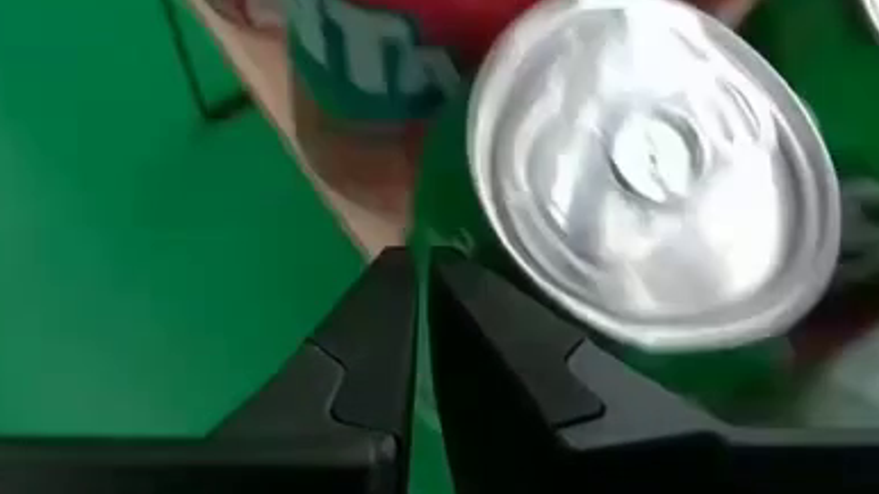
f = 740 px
- Find the depth of the silver lid near (654,174). [inches] Return JSON.
- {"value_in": 4.2}
- Not the length, the width: how wide is the silver lid near (654,174), in inches? Return JSON.
- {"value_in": 2.3}
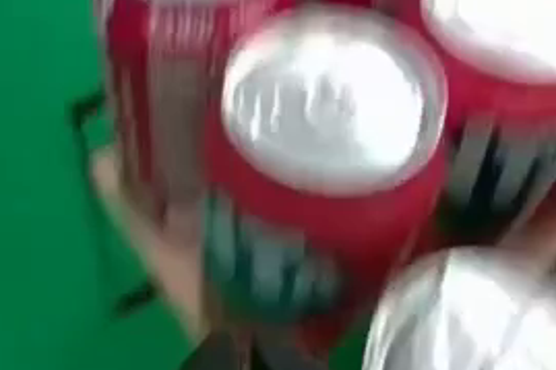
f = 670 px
- Find the depth of the silver lid near (331,102). [inches] Return JSON.
- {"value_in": 6.4}
